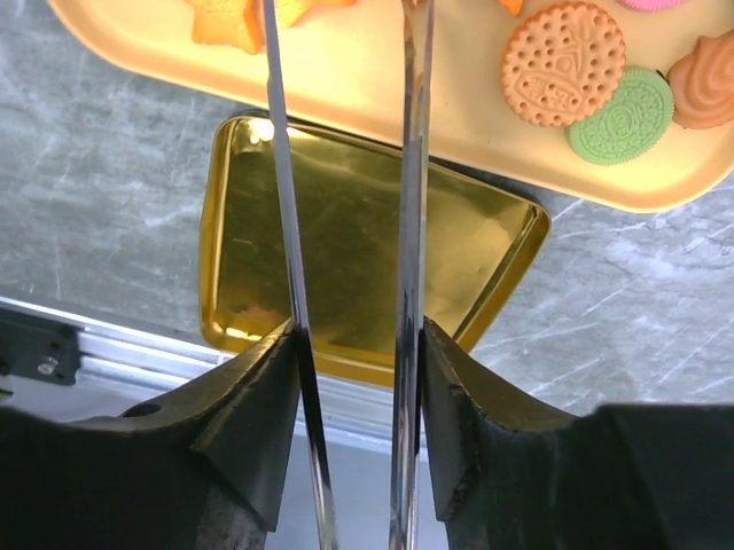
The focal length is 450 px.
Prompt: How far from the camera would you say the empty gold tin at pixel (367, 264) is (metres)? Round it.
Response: Roughly 0.27 metres.

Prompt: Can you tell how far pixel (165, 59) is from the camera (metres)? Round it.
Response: 0.20 metres.

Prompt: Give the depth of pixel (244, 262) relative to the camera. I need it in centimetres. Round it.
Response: Roughly 27 centimetres from the viewpoint.

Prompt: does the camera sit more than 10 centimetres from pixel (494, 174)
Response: yes

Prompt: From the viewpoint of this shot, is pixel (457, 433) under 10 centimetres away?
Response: yes

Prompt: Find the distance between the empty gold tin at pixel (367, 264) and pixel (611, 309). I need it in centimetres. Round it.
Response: 16 centimetres or so.

